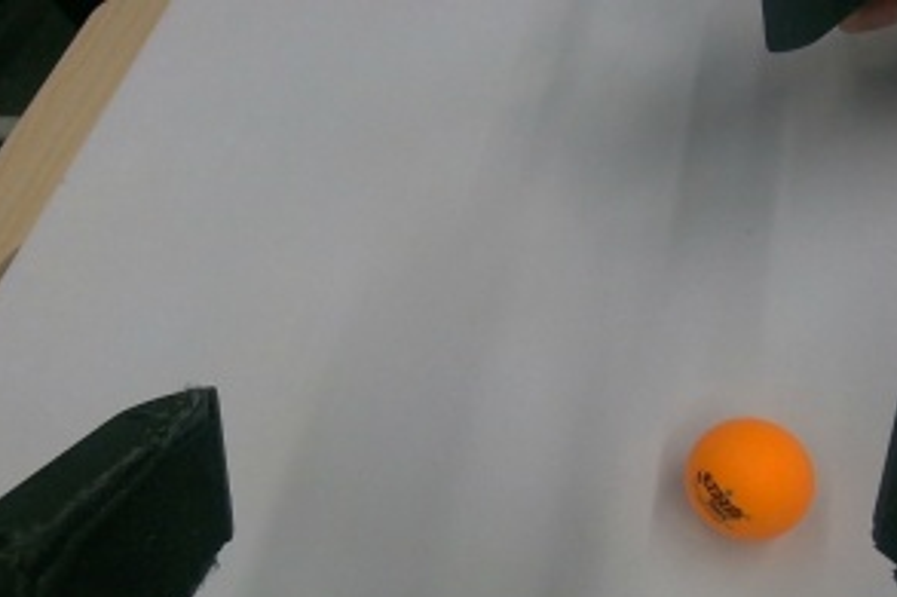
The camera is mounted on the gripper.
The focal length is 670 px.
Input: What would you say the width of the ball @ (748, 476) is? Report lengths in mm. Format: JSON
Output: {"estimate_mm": 37}
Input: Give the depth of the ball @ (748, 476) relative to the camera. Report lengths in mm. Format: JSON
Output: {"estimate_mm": 205}
